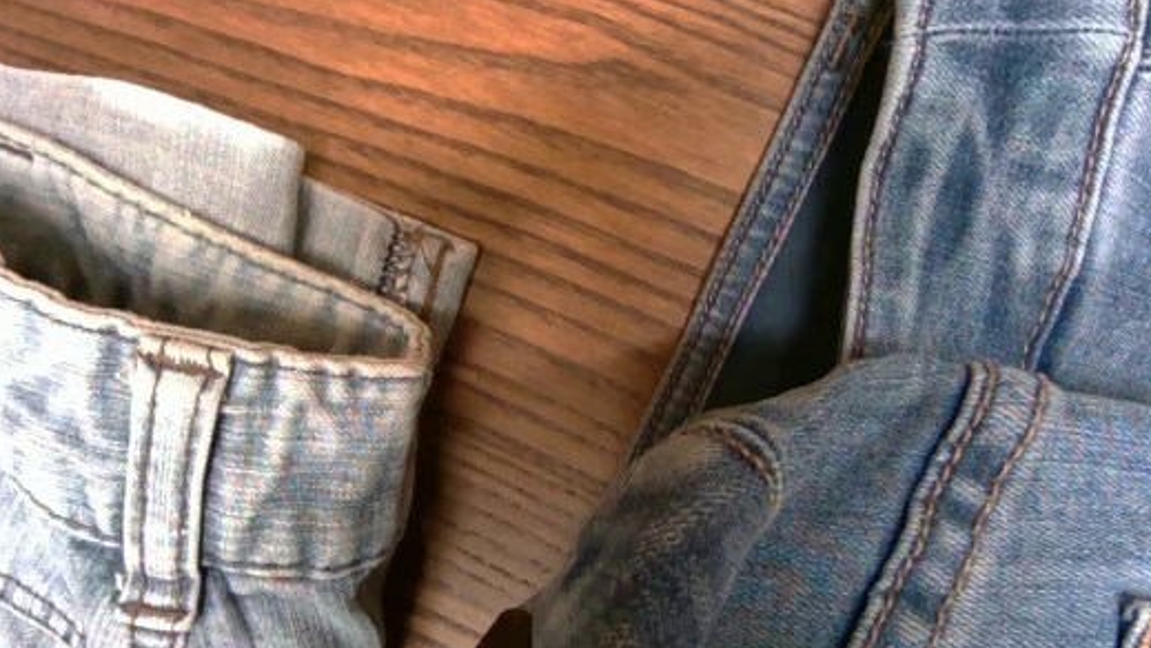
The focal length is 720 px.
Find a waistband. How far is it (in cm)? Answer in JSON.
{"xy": [36, 360], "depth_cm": 10.7}
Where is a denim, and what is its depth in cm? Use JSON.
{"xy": [149, 387], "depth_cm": 10.5}
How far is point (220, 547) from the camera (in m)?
0.117
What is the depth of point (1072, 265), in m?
0.127
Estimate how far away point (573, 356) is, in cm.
15.4
